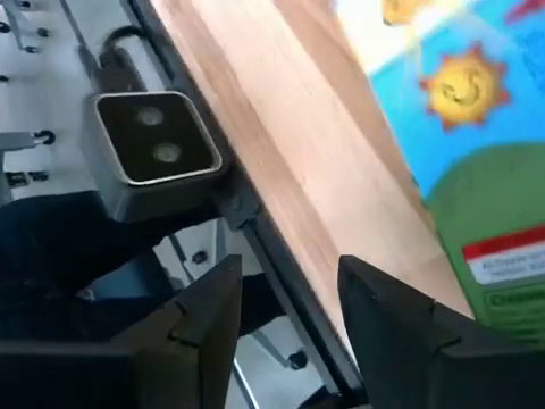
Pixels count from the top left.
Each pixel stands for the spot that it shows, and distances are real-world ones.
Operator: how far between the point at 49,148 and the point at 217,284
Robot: 118.5 inches
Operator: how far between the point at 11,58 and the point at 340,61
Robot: 142.7 inches
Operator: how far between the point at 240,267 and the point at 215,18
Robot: 4.4 inches
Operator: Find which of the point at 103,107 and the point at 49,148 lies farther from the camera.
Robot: the point at 49,148
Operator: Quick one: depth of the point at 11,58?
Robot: 111.8 inches
